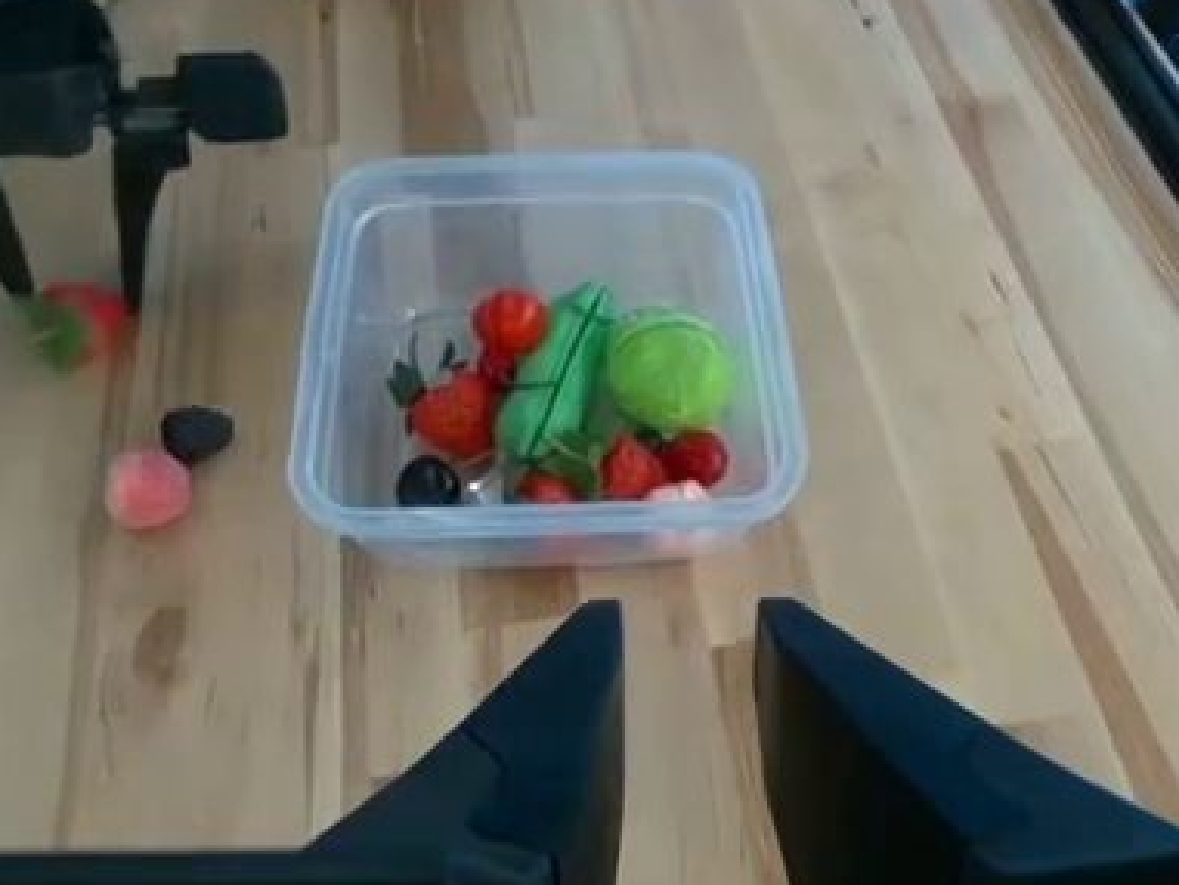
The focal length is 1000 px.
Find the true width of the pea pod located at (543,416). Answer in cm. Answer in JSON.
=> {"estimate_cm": 3.0}
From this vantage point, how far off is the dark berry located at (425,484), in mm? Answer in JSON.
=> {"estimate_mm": 381}
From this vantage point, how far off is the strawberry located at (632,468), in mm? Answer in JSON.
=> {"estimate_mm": 371}
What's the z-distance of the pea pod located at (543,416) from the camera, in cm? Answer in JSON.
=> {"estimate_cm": 37.8}
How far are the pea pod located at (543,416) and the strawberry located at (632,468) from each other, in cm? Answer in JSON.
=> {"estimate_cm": 4.0}
